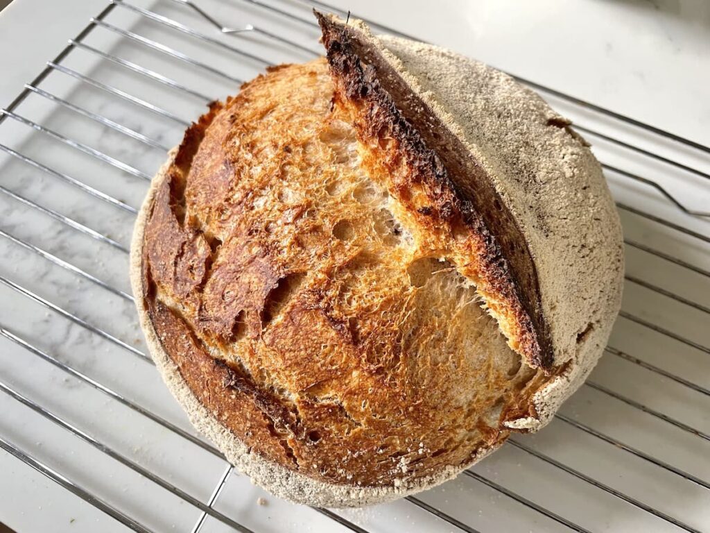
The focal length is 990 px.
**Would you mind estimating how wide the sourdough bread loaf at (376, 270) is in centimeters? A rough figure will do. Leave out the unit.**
21

